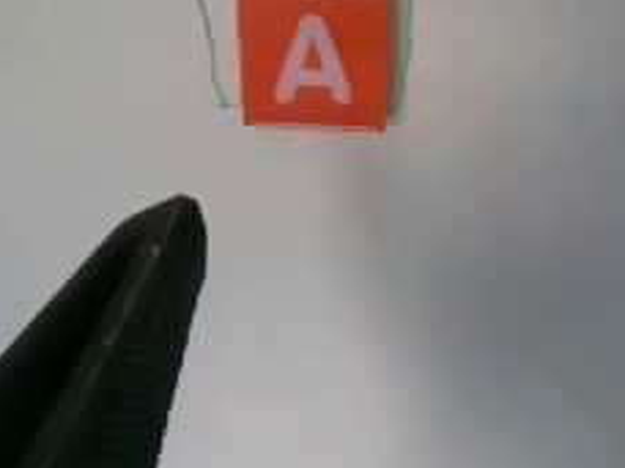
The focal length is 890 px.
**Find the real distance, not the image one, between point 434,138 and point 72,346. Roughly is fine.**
12 cm

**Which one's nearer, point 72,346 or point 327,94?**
Point 72,346

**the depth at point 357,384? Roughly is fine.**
23 cm

